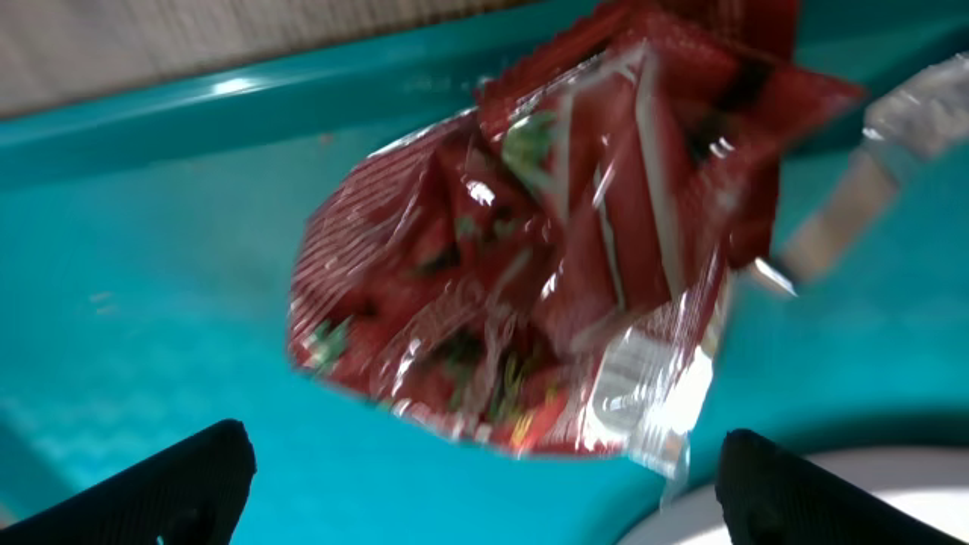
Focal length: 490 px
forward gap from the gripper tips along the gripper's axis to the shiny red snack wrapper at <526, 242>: 0.4 in
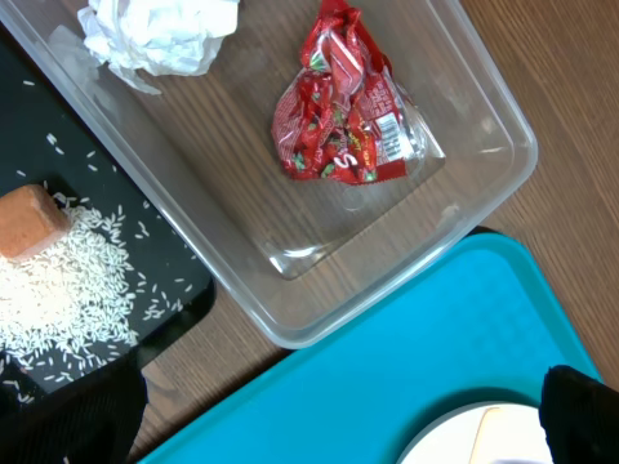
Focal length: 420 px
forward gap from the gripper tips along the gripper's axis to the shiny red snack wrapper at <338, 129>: 8.6 in
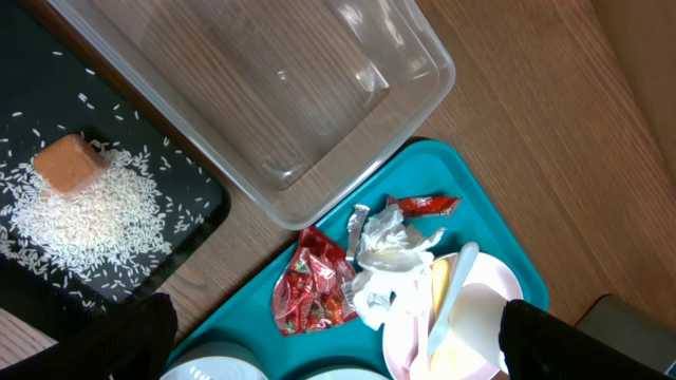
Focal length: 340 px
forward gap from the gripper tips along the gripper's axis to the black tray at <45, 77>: 8.6 in
